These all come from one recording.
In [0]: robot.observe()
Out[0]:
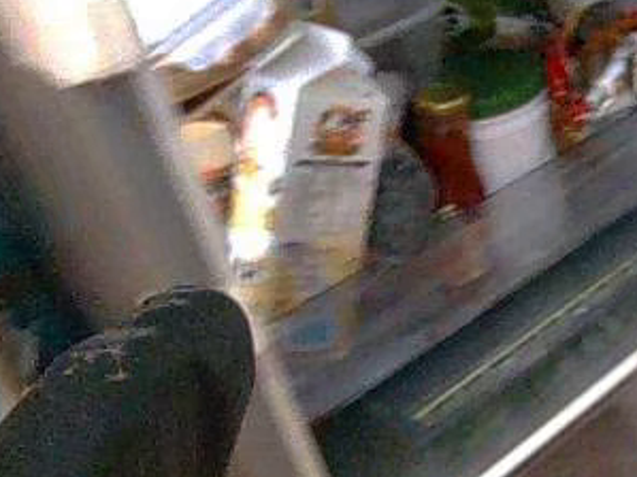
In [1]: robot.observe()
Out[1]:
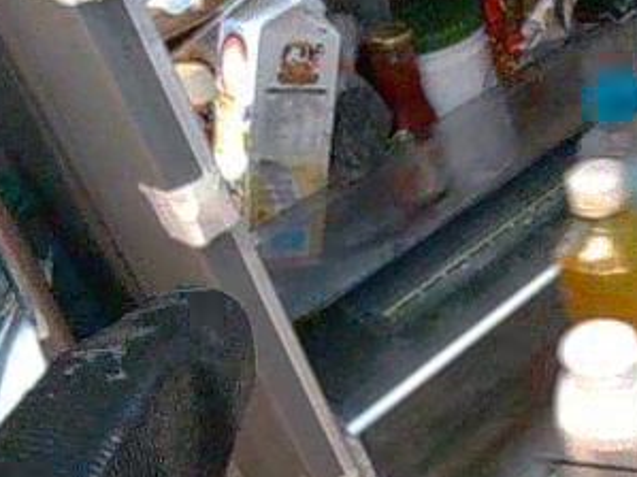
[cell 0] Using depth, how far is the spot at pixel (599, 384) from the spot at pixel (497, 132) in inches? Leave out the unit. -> 8
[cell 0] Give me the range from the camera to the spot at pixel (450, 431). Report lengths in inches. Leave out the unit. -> 25
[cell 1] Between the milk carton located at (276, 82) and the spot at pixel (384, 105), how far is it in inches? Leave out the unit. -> 4
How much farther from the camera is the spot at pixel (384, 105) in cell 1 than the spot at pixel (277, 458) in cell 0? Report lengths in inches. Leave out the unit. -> 12
